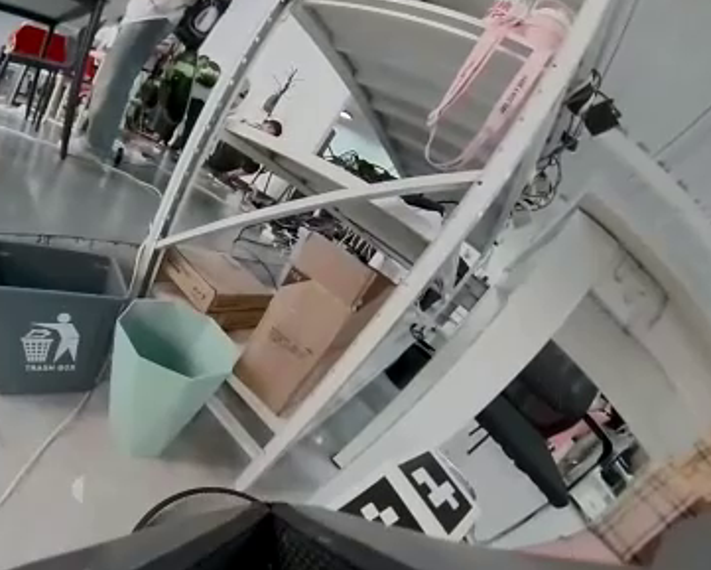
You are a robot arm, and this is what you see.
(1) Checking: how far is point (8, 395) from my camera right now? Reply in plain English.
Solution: Somewhere near 305 millimetres.
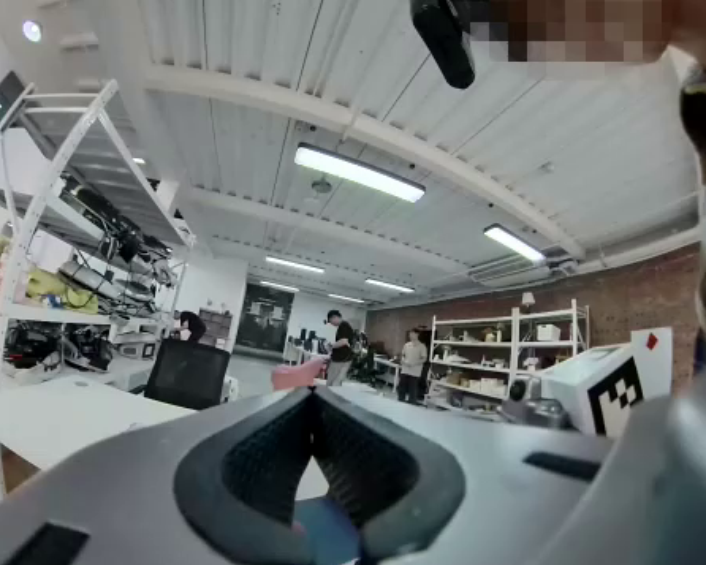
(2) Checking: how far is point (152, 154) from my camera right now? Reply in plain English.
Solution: Somewhere near 1664 millimetres.
